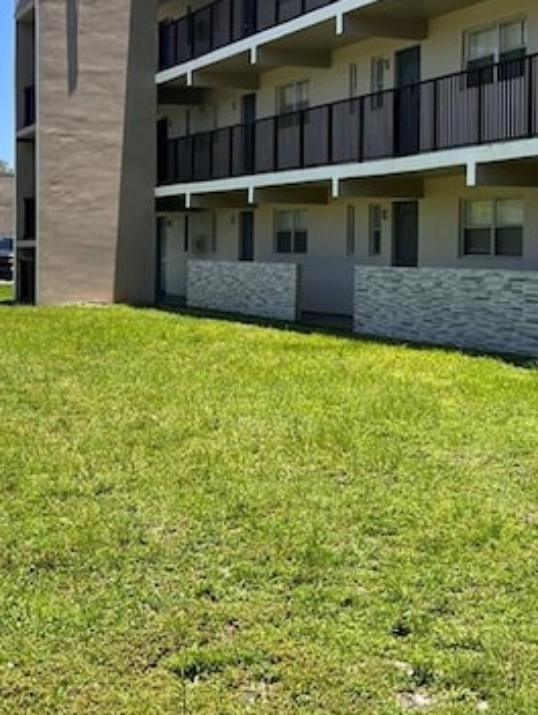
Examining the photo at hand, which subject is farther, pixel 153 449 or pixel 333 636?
pixel 153 449

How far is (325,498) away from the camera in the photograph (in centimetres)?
694

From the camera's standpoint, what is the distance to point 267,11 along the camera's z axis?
24110 millimetres

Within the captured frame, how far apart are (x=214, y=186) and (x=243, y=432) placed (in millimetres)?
16740

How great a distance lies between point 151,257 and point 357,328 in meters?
10.7

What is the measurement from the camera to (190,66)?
2599cm

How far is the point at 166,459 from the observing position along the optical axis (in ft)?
27.0

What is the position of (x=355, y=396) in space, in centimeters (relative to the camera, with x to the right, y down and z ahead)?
(92, 39, 1104)

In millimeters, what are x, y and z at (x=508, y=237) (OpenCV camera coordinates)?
(4228, -2138, 18188)

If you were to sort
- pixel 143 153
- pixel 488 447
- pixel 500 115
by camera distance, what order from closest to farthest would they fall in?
pixel 488 447 < pixel 500 115 < pixel 143 153

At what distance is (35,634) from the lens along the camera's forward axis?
15.8 feet

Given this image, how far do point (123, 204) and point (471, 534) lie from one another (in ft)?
75.9

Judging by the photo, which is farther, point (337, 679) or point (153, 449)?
point (153, 449)

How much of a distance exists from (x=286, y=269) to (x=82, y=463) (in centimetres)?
1412

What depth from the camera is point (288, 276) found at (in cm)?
2184

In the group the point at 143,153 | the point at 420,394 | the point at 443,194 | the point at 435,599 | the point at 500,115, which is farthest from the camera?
the point at 143,153

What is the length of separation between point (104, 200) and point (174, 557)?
74.8ft

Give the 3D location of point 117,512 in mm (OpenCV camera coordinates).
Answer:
(-948, 956, 6732)

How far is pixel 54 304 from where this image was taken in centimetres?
2694

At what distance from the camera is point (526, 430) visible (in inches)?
352

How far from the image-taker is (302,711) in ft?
13.3

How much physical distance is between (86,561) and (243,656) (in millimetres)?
1540

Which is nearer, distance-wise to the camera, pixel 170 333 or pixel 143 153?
pixel 170 333
